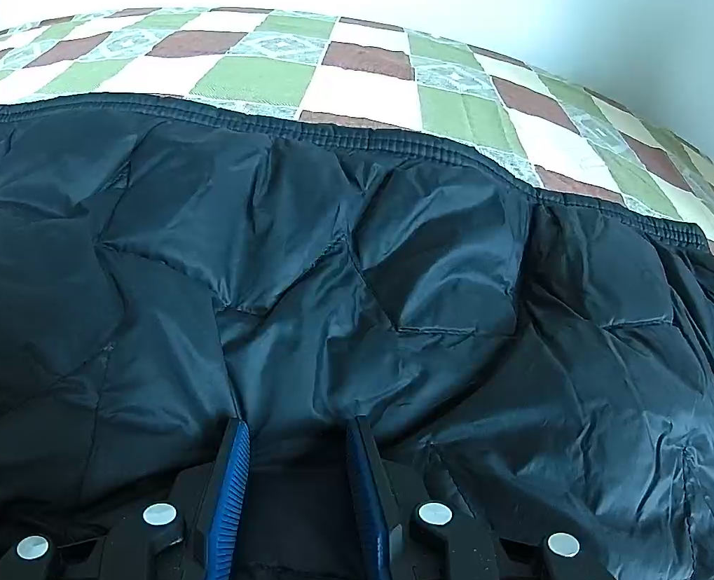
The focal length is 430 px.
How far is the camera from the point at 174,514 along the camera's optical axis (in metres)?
0.066

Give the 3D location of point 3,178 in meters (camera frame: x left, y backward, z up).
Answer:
(0.155, -0.140, 0.055)

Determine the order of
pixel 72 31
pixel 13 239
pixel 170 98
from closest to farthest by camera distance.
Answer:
pixel 13 239 < pixel 170 98 < pixel 72 31

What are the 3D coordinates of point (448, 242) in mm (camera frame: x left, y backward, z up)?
(-33, -153, 18)

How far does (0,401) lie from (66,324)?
0.111 ft

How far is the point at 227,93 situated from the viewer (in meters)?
0.320

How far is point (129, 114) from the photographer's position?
0.167 m

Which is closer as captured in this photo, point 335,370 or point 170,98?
point 335,370

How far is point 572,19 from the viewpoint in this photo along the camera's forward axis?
533 mm

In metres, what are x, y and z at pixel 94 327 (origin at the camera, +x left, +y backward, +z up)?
(0.081, -0.116, -0.011)

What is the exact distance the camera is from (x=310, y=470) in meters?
0.110

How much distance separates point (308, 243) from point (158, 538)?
10.6cm

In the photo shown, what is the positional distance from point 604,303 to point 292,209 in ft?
0.394

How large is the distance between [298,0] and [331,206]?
2.018ft

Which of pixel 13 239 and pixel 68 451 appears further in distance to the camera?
pixel 13 239

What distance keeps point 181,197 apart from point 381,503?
122 mm

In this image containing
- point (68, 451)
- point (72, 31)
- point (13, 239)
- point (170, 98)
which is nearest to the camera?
point (68, 451)

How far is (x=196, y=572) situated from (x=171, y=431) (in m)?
0.052

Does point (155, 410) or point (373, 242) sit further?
point (373, 242)

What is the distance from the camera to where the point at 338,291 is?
14.0 centimetres

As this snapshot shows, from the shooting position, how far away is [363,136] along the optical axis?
18.1cm

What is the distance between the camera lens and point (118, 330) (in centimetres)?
11.6

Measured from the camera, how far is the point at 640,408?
111mm
